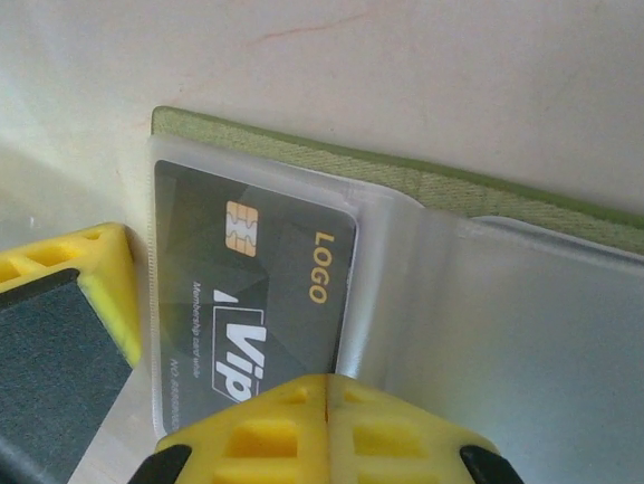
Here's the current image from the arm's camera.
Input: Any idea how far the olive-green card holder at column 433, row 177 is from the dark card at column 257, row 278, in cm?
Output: About 4.6 cm apart.
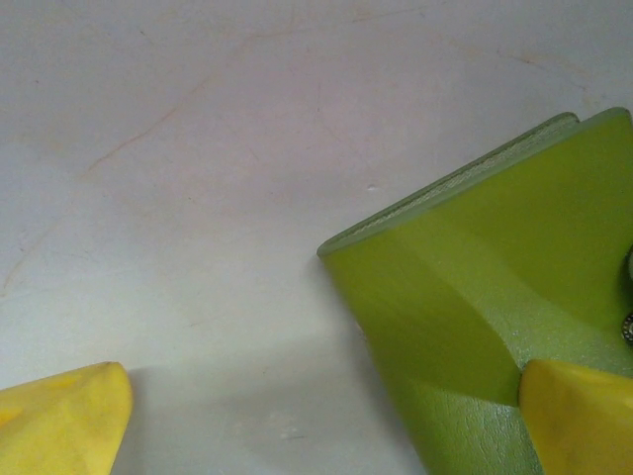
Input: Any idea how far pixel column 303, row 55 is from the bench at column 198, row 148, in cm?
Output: About 3.5 cm apart.
